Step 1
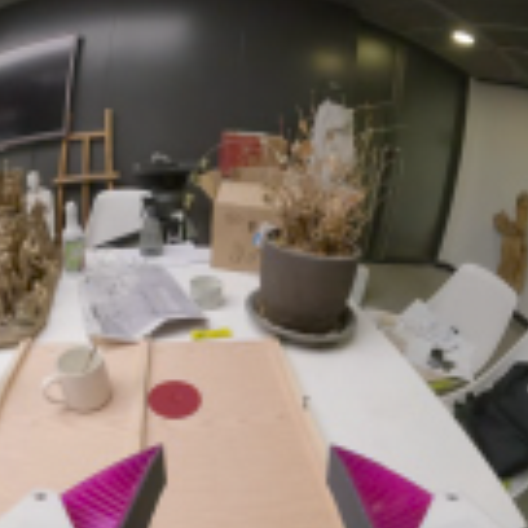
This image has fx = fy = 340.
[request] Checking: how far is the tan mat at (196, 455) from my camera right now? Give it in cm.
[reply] Around 42.1 centimeters.
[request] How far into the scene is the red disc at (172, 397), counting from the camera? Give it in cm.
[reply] Around 52.4 centimeters.
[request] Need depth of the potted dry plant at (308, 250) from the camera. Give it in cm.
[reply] Around 73.7 centimeters.
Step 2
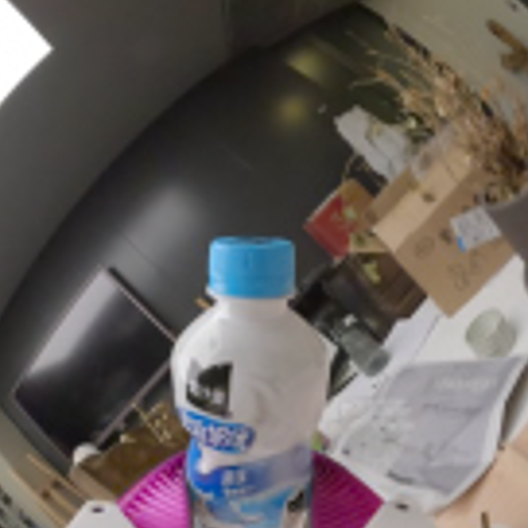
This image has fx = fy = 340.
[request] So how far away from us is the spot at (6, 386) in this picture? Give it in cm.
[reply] Around 228.4 centimeters.
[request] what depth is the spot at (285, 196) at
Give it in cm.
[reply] Around 249.4 centimeters.
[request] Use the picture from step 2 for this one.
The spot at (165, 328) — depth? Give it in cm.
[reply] Around 231.0 centimeters.
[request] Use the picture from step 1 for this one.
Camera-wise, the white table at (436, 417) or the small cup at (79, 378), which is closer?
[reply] The small cup.
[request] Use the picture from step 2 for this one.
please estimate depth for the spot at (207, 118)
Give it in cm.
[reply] Around 254.0 centimeters.
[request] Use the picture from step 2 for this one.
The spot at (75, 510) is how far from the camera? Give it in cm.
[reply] Around 187.3 centimeters.
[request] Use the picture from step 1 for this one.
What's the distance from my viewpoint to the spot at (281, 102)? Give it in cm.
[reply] Around 257.1 centimeters.
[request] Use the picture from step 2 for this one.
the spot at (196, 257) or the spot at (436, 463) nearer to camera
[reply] The spot at (436, 463).
